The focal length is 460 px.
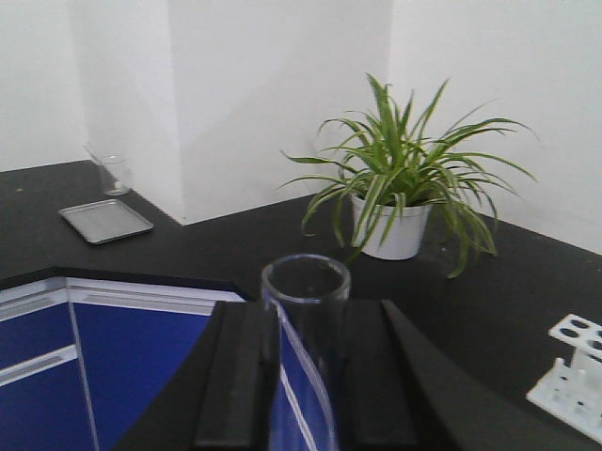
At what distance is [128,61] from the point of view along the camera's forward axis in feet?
3.770

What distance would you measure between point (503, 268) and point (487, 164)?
34.2 centimetres

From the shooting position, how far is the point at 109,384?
41.50 inches

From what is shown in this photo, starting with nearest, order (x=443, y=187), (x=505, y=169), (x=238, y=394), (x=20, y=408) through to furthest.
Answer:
(x=238, y=394) → (x=443, y=187) → (x=20, y=408) → (x=505, y=169)

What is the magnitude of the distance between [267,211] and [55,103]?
0.834 meters

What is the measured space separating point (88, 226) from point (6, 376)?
34.3 centimetres

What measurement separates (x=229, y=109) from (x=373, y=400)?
3.465 ft

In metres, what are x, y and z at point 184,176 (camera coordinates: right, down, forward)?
(-0.265, -0.081, 1.067)

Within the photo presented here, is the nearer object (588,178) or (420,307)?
(420,307)

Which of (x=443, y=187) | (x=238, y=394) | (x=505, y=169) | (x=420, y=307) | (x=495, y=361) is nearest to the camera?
(x=238, y=394)

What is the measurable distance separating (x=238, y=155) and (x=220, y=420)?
109.1cm

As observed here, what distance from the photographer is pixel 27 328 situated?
94.7 centimetres

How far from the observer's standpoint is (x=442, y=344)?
720 millimetres

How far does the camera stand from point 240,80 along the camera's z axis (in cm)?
108.3

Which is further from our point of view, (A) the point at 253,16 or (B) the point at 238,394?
(A) the point at 253,16

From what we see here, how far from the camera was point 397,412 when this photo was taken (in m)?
0.080

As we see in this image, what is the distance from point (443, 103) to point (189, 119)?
0.681m

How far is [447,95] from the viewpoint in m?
1.248

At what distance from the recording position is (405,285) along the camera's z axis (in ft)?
2.908

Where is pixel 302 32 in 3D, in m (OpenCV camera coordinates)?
(0.004, -0.444, 1.154)

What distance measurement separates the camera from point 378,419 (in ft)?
0.257

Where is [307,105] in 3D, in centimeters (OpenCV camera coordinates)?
(1.7, -28.1, 123.4)

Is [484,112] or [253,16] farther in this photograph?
[484,112]
